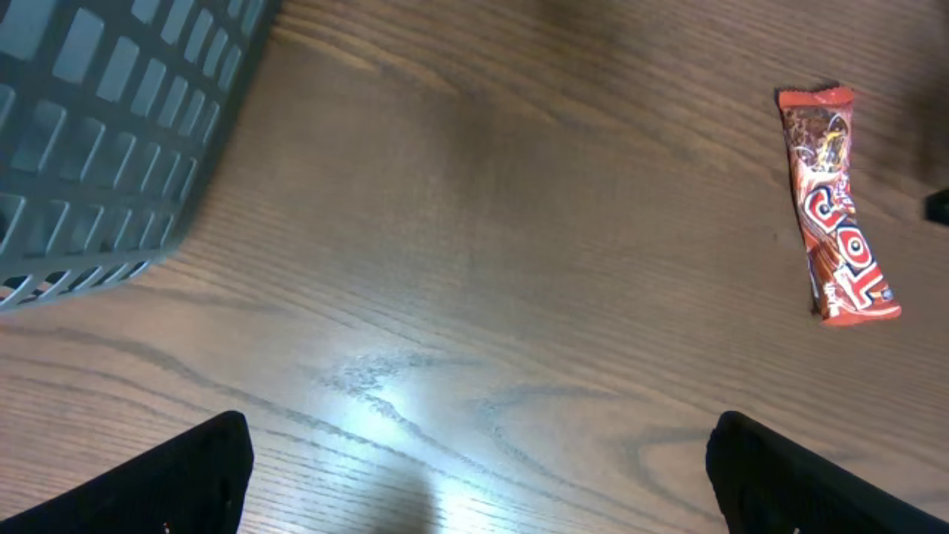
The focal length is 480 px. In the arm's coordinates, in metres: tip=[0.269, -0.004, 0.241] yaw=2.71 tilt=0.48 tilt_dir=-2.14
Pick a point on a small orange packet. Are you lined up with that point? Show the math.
Small orange packet: pixel (854, 301)
Where the gripper would land: (449, 319)
Gap right in the picture ≈ 0.303 m
Gap up in the picture ≈ 0.015 m
Picture right, in the arm's axes = (cos(yaw), sin(yaw)) = (cos(2.71), sin(2.71)) = (-0.908, 0.418)
Picture up, in the arm's axes = (-sin(yaw), cos(yaw)) = (-0.418, -0.908)
Move = gap right × picture right + gap up × picture up = 0.303 × (-0.908, 0.418) + 0.015 × (-0.418, -0.908) = (-0.281, 0.113) m
Target = tip + move = (0.269, -0.004) + (-0.281, 0.113) = (-0.012, 0.109) m
Length of the move = √((-0.281)² + 0.113²) = 0.303 m
Lined up (within 0.02 m)? 0.303 ≥ 0.02, so no
